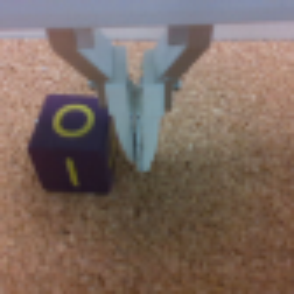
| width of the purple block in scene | 1.3 inches |
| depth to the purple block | 6.5 inches |
